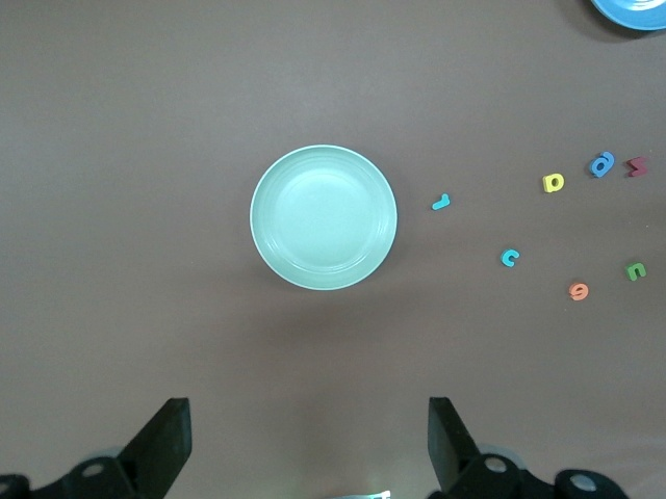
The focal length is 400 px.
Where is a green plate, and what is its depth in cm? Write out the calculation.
Pixel: (323, 210)
Edge pixels: (251, 217), (396, 217)
Apparent span = 396 - 251 = 145 px
Physical span ~ 19.6 cm
Depth = focal length * physical span / apparent span = 400 * 19.6 / 145 = 54.1 cm
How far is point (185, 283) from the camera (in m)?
0.583
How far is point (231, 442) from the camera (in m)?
0.641
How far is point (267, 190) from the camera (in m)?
0.541
